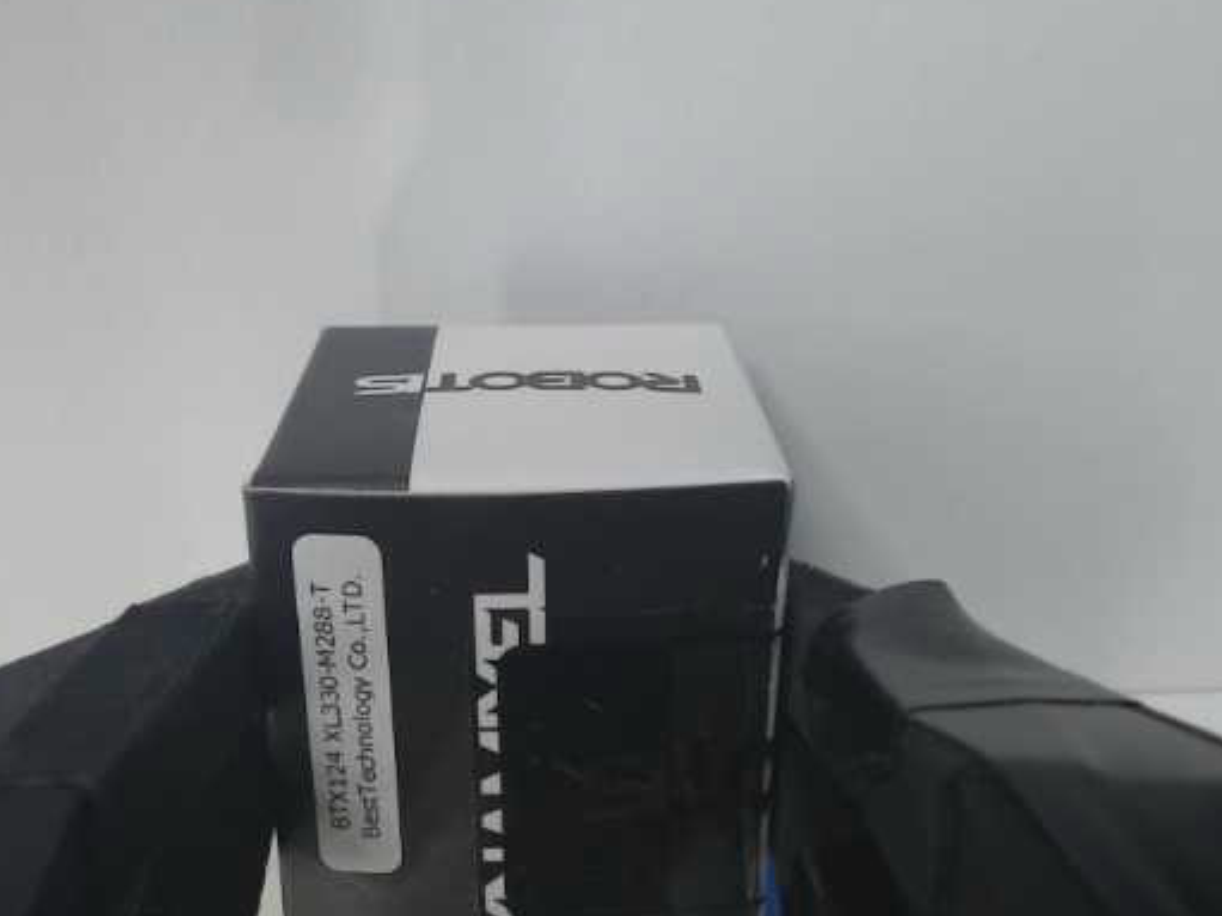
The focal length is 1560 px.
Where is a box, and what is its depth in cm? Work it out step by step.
Position in the image: (520, 527)
Endpoints: (266, 678), (773, 678)
Apparent span = 773 - 266 = 507 px
Actual span ~ 4.4 cm
Depth = focal length * actual span / apparent span = 1560 * 4.4 / 507 = 13.5 cm
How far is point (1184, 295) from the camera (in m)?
0.181
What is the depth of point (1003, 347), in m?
0.185
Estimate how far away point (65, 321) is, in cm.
19.1
